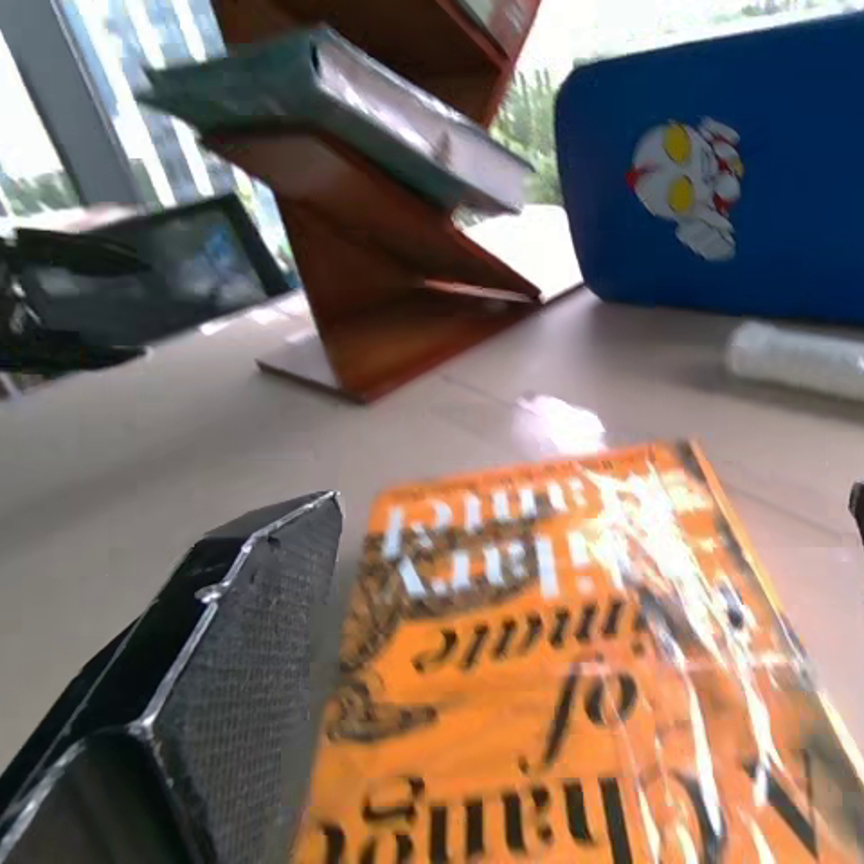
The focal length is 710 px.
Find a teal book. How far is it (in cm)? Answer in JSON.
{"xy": [323, 101], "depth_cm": 37.0}
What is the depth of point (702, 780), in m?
0.170
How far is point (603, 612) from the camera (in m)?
0.233
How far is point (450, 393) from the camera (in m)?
0.462
